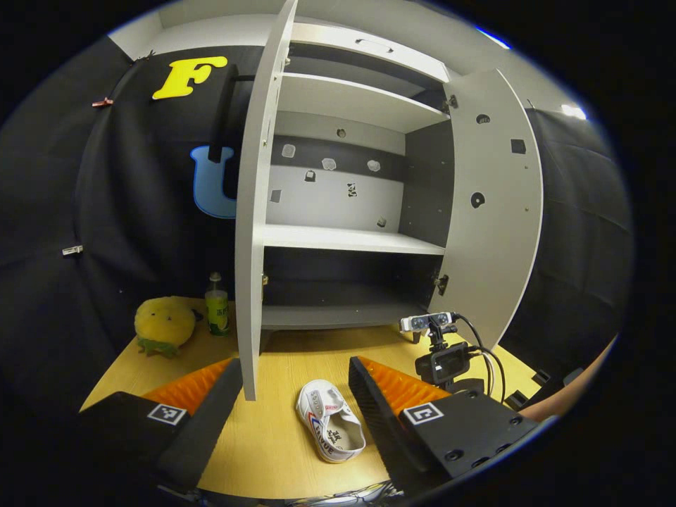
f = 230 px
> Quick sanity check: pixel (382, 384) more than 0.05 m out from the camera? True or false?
True.
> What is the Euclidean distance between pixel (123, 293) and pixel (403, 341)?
My estimate is 1.061 m.
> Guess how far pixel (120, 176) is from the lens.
Approximately 0.477 m.
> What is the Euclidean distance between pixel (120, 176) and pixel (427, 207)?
roughly 1.073 m
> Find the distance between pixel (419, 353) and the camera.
I'd say 0.563 m.
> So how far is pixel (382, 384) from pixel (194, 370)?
Close to 0.476 m.
